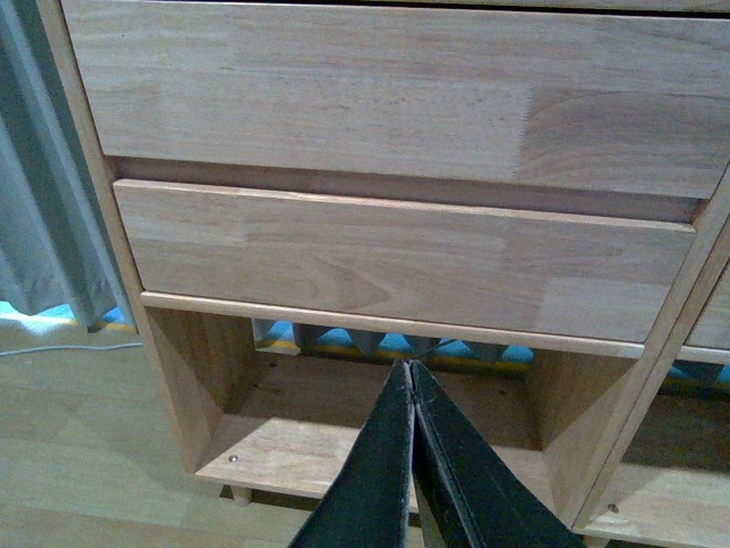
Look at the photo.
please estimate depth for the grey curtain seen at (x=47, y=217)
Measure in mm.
970 mm
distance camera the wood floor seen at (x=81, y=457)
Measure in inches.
33.3 in
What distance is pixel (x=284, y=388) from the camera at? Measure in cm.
85.0 cm
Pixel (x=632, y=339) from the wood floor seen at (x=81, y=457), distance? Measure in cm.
93.1 cm
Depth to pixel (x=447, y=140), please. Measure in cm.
37.0 cm
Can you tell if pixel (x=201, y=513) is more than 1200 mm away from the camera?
No
